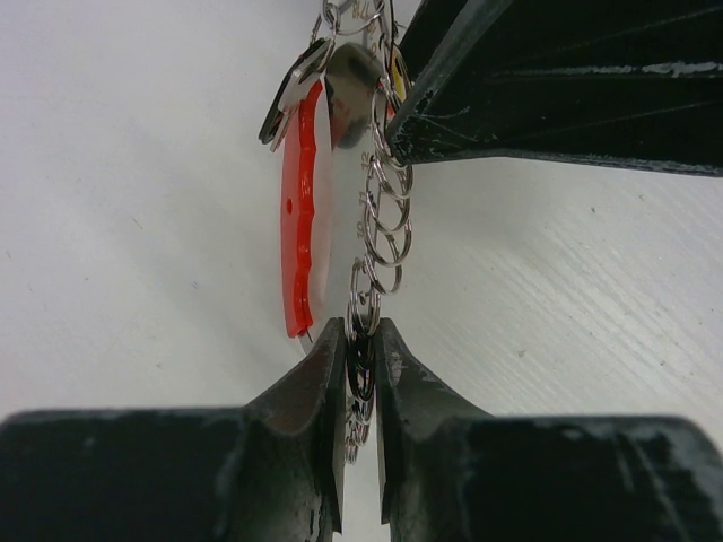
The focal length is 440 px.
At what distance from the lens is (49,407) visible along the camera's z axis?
227 mm

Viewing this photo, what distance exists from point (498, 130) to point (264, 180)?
0.133 m

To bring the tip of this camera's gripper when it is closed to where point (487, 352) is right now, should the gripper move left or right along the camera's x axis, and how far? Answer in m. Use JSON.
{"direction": "right", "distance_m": 0.055}

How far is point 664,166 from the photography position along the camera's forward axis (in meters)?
0.090

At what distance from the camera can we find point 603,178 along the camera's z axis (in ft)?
0.624

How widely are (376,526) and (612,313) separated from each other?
143mm

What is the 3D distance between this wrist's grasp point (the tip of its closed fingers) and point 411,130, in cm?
6.9

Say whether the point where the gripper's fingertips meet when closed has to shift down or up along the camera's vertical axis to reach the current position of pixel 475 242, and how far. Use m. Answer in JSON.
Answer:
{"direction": "up", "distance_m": 0.032}

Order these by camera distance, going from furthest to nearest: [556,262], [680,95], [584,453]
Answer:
[556,262], [680,95], [584,453]

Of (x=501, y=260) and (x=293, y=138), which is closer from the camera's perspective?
(x=293, y=138)

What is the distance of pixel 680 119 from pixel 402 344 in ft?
0.255

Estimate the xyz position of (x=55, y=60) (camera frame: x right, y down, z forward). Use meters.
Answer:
(-0.157, -0.105, 0.219)

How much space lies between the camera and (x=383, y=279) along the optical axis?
0.202 m

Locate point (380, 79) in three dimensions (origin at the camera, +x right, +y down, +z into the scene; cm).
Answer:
(0.4, -5.9, 13.6)

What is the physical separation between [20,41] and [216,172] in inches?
4.92

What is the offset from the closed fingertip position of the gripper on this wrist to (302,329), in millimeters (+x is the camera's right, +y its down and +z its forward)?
(-26, 6, 42)

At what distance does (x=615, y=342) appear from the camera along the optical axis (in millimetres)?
189

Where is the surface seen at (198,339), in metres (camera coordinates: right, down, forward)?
(-0.081, 0.033, 0.210)

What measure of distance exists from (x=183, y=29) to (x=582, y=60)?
19.9 centimetres

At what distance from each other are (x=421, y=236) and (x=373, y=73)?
79 mm

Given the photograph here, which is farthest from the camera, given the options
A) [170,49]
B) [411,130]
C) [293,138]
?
[170,49]

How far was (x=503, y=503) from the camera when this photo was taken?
2.9 cm

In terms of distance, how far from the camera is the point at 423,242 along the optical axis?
19.8 cm

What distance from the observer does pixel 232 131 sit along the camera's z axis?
0.209 metres

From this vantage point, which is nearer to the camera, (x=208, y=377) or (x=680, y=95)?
(x=680, y=95)

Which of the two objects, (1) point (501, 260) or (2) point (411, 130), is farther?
(1) point (501, 260)

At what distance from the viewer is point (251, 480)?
37 mm
